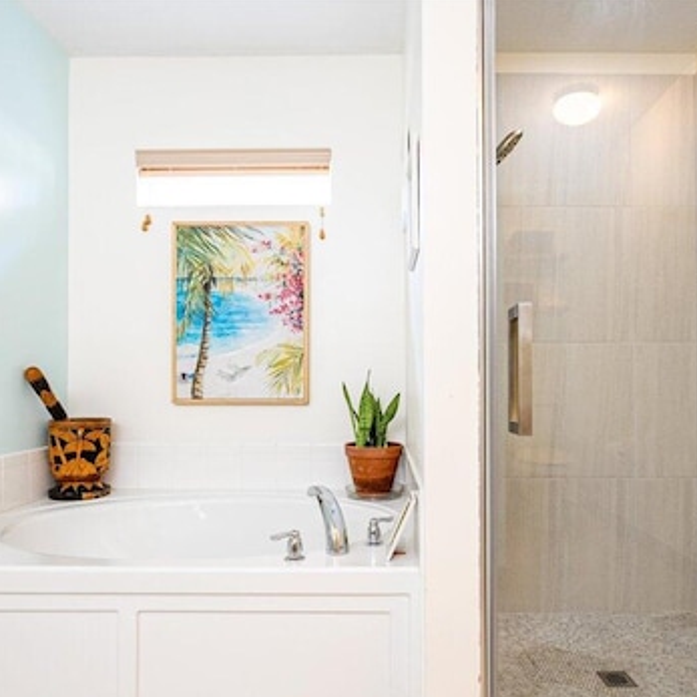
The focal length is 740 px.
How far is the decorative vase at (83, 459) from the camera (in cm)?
298.2
